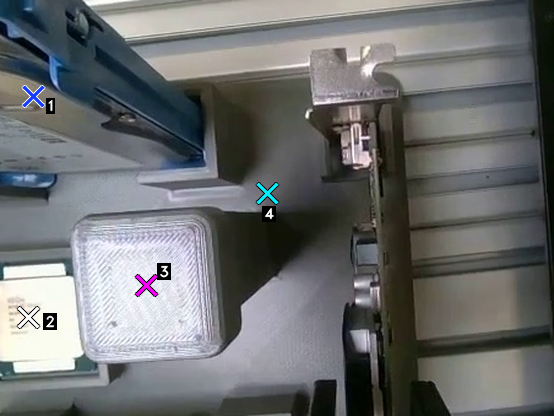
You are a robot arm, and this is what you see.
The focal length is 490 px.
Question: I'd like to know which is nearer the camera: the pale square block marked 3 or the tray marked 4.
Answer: the pale square block

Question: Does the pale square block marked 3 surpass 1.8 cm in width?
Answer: yep

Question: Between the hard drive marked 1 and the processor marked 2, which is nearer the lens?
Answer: the hard drive

